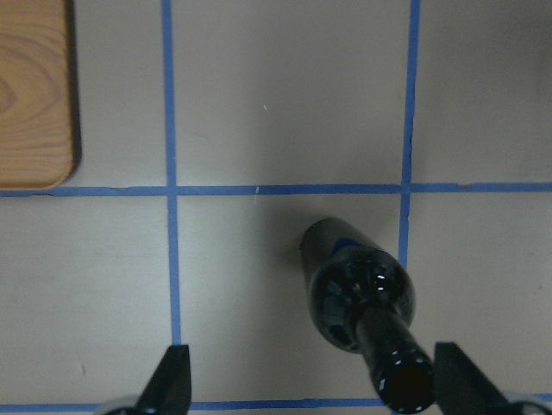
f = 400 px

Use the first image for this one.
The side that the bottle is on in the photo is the right.
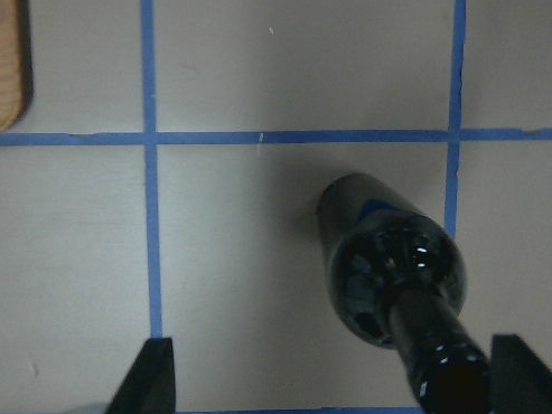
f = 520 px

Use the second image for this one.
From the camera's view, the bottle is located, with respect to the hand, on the right.
